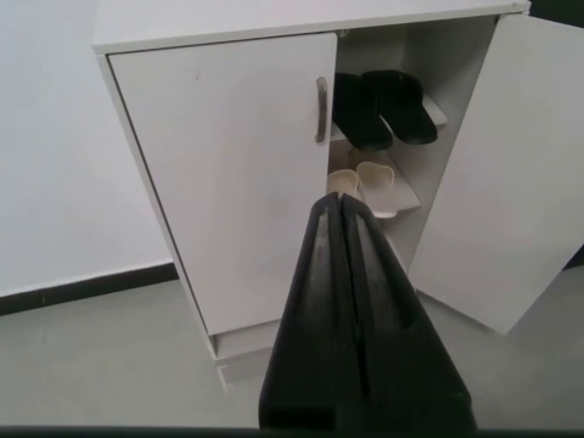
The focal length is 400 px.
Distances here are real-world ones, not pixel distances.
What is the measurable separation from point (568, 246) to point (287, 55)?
56.7 centimetres

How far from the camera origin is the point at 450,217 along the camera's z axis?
75.8cm

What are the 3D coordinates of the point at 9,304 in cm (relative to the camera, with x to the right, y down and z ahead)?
(-71.6, 21.8, 103.8)

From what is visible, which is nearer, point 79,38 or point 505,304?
point 79,38

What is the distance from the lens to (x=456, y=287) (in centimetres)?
87.4

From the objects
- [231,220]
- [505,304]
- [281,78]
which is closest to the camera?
[281,78]

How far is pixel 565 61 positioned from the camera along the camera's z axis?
50.2 cm

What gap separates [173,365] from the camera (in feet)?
3.232

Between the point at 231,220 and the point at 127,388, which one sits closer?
the point at 231,220

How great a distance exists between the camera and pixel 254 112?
491mm

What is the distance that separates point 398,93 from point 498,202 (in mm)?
259

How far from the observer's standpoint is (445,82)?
0.676 m

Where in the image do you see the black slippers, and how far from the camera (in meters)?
(388, 108), 0.690 meters

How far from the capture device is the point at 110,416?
0.901 metres

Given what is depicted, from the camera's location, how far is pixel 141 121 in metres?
0.459

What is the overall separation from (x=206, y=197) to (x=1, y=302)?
796 mm

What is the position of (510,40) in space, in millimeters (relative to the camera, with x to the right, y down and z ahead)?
(289, -236, 520)

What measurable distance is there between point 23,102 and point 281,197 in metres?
0.482
